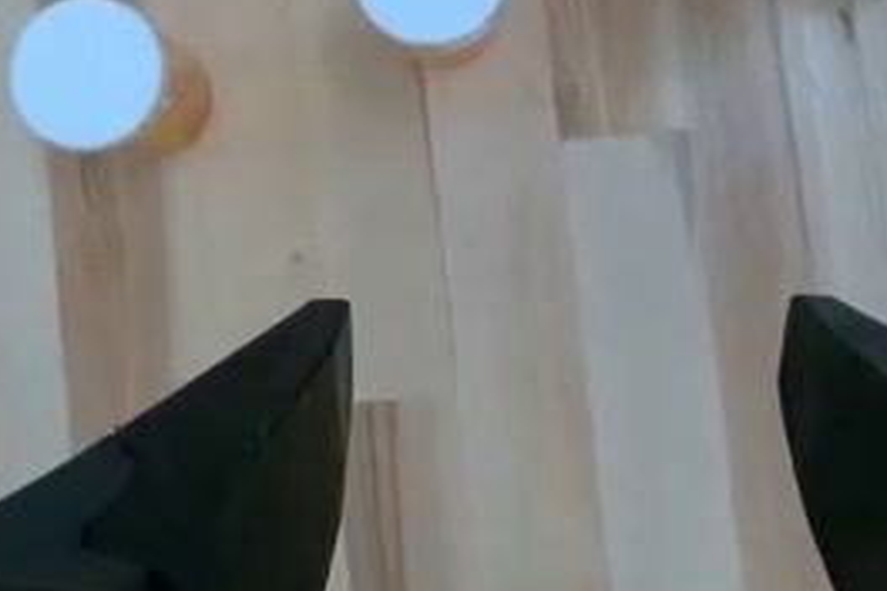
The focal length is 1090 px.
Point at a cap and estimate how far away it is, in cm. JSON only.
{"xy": [89, 65], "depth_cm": 31.3}
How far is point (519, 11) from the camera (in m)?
0.38
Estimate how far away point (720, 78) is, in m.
0.37
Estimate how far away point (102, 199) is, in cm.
37.7
